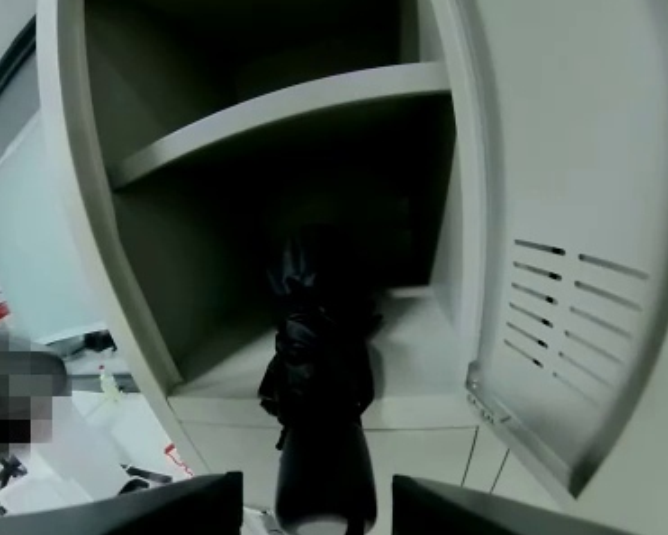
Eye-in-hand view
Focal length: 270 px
From the viewpoint of this photo, the point at (x=546, y=337) is 109 mm away.
Of the point at (x=557, y=335) and the point at (x=110, y=303), the shallower in depth is the point at (x=557, y=335).
From the lens, the point at (x=483, y=408) is about 134 mm away.
Of the point at (x=62, y=287) and the point at (x=546, y=253), the camera is farther from the point at (x=62, y=287).
The depth of the point at (x=234, y=352) is 267 mm.
The straight-line distance between the point at (x=483, y=408) and the point at (x=546, y=253) is 91 mm.
